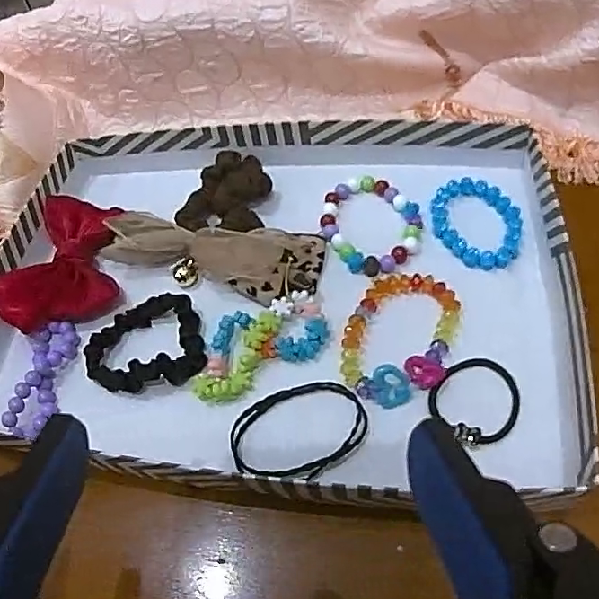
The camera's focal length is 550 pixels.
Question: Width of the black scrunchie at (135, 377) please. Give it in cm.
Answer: Close to 6.7 cm.

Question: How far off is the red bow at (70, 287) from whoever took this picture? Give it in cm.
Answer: That's 32.2 cm.

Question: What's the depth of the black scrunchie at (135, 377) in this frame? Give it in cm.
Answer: It's about 27.6 cm away.

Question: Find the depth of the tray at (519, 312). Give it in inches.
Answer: Maybe 10.4 in.

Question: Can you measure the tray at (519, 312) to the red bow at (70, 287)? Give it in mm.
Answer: Best guess: 257 mm.

